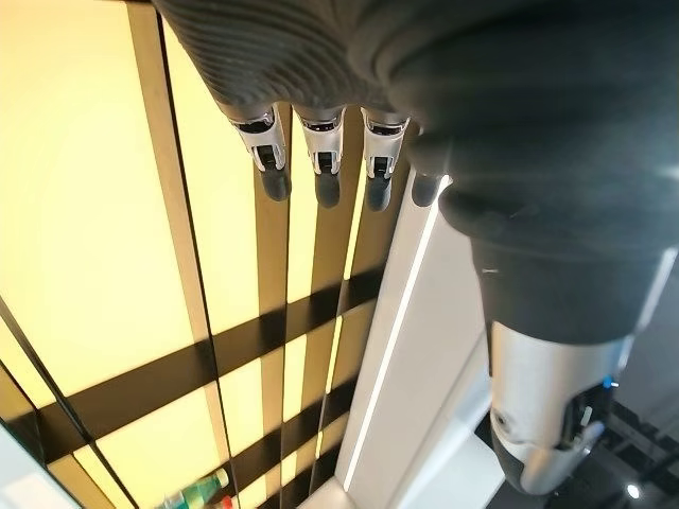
Pick the nearer of point (337, 35) and point (283, 100). Answer: point (337, 35)
Pick the nearer of point (479, 217) and point (286, 69). Answer: point (479, 217)
What's the camera's distance to point (552, 462)? Roughly is fine. Answer: 8 centimeters
How far away does point (386, 88) sit from the point where this was shot? Roughly is fine. Answer: 6 centimeters
What's the z-distance of point (285, 31) from the camera? Roughly is fine. Answer: 7 centimeters
